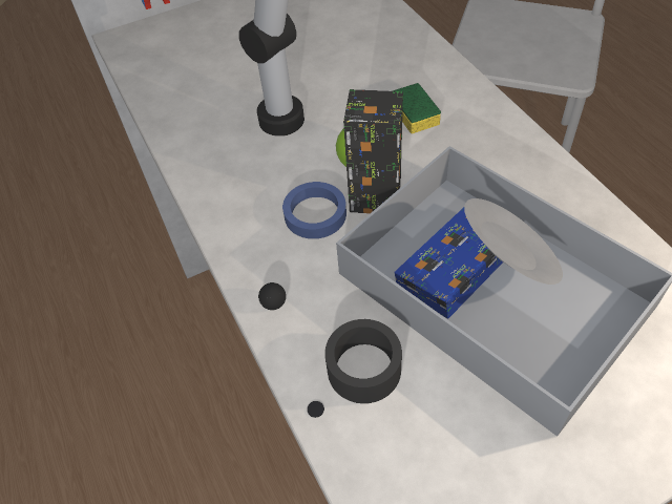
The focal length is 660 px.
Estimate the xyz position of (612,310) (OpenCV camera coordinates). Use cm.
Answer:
(39.2, 8.3, 92.1)

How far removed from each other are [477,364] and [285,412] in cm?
25.9

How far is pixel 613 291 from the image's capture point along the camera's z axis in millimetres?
940

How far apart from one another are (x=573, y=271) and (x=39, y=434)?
1.522 metres

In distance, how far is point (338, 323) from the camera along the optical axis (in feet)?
3.080

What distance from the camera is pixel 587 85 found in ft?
6.159

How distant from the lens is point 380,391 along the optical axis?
2.764 ft

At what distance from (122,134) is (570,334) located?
2087 millimetres

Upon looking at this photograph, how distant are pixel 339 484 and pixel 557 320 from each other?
1.237 feet

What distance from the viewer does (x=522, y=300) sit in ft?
3.084

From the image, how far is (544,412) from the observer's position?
0.804 metres

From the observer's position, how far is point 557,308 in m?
0.929

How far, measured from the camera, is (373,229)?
3.241 feet

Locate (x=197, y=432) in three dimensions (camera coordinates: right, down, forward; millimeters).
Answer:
(-376, 490, 1798)

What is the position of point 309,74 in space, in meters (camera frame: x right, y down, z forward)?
(-0.052, -0.348, 1.288)

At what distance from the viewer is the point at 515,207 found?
3.311 ft

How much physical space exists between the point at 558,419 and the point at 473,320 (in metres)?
0.187

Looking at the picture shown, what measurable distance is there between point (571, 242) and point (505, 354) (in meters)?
0.208
